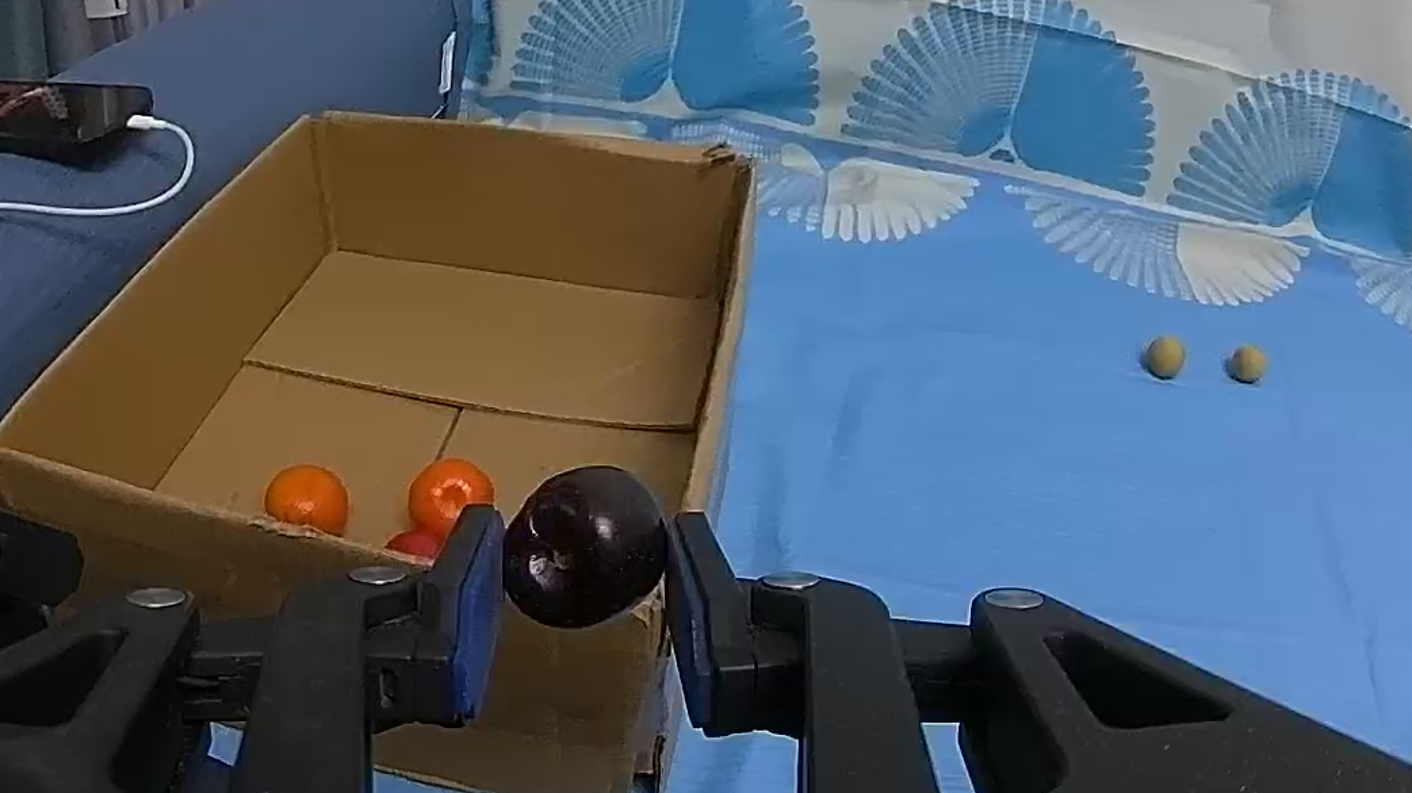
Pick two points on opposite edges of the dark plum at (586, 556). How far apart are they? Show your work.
Real span ≈ 2.3 cm
Opposite edges: (586, 467), (586, 628)
Span in the image = 628 - 467 = 161 px
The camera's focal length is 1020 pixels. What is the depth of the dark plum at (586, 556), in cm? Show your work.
Distance from the camera = focal length × real span / span in the image = 1020 × 2.3 / 161 = 14.6 cm
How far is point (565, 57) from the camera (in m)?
0.90
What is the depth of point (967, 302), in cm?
67.9
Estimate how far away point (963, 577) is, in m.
0.47
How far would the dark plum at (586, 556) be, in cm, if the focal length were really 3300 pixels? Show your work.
Distance from the camera = focal length × real span / span in the image = 3300 × 2.3 / 161 = 47.1 cm
